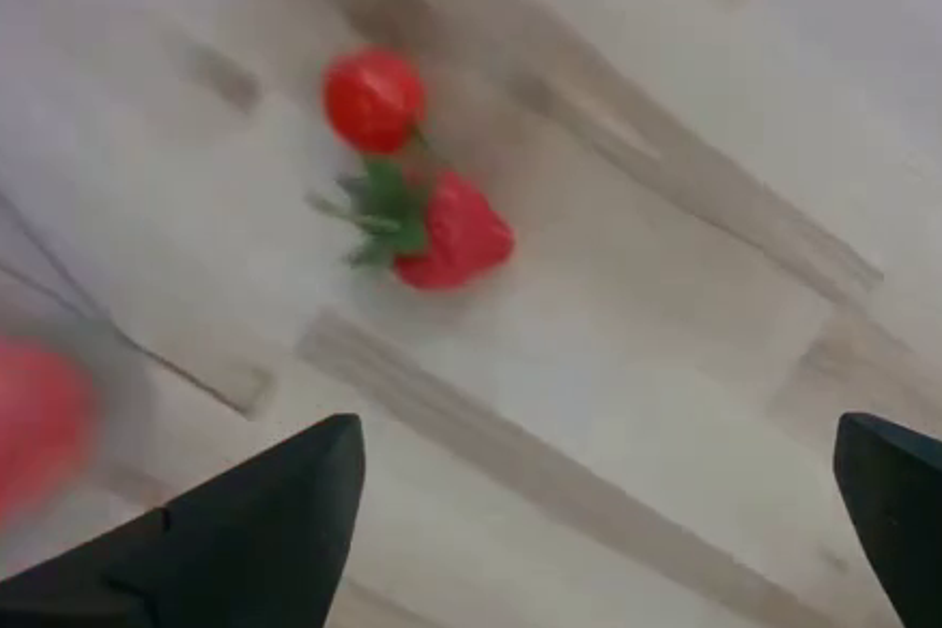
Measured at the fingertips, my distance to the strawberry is 85 millimetres.
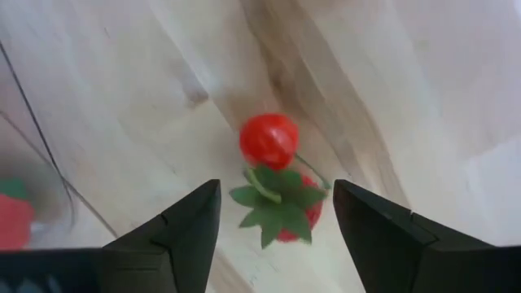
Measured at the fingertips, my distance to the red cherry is 22 millimetres.
